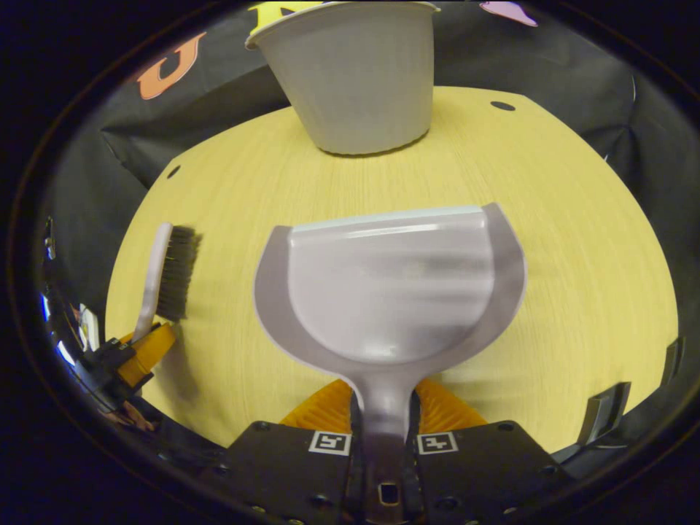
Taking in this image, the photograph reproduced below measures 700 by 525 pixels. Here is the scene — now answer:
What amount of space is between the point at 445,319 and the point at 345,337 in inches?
2.89

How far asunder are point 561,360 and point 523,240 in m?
0.115

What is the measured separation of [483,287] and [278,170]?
278 mm

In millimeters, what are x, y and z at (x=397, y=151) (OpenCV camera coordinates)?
(50, -147, 247)

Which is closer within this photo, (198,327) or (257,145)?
(198,327)

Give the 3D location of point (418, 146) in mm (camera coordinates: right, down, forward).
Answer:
(74, -157, 244)

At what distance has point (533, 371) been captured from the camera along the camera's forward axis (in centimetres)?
11.6

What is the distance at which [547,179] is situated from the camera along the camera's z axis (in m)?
0.180

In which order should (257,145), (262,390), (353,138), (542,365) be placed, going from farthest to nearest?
(257,145) > (353,138) > (262,390) > (542,365)

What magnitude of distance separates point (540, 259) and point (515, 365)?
3.83 inches

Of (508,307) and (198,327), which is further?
(198,327)

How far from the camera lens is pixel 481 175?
0.661 ft

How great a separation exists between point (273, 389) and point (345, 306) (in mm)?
98

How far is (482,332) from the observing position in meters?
0.131

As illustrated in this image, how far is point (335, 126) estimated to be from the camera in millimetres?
214

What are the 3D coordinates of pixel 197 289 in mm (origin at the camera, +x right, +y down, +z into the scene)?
(-172, 28, 228)

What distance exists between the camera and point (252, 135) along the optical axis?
38.2 centimetres

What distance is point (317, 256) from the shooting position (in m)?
0.200

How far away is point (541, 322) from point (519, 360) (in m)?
0.037

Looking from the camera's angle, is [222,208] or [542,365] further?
[222,208]

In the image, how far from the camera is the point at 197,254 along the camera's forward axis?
0.832 feet

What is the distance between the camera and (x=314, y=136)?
9.72 inches

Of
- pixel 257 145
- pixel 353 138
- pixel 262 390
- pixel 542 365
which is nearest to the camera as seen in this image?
pixel 542 365
